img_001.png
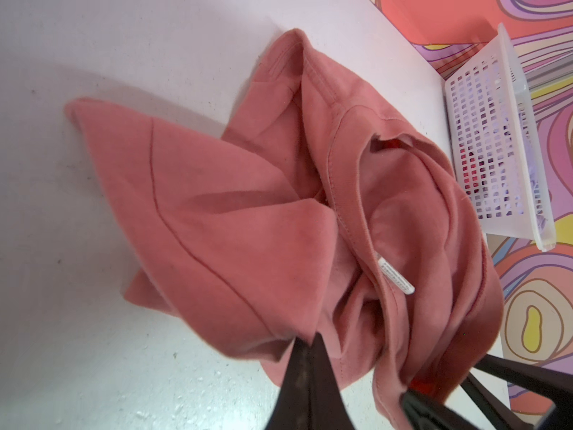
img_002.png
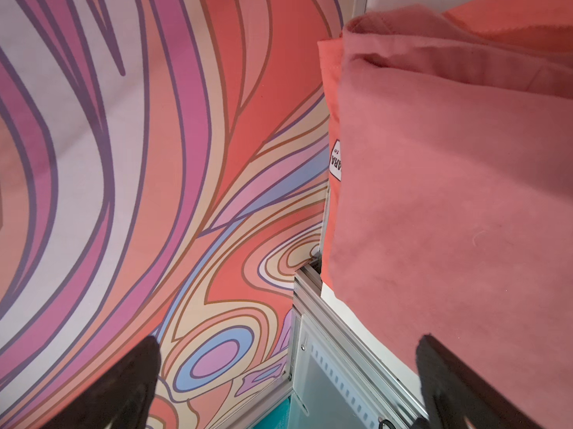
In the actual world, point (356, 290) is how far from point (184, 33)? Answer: About 10.2 in.
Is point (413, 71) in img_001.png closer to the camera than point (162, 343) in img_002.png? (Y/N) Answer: N.
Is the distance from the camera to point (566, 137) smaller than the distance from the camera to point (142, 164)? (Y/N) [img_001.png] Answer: N.
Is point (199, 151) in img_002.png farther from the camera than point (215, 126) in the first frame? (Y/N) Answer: Y.
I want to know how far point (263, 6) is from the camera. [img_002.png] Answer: About 8.2 in.
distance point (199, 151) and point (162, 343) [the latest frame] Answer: About 8.7 in.
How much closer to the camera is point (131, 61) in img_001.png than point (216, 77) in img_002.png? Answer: 2.8 in.
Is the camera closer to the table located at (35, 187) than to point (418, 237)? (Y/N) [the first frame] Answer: Y.
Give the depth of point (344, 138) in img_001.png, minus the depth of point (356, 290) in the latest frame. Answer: -4.5 in.
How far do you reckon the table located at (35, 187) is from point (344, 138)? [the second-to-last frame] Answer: About 6.2 in.
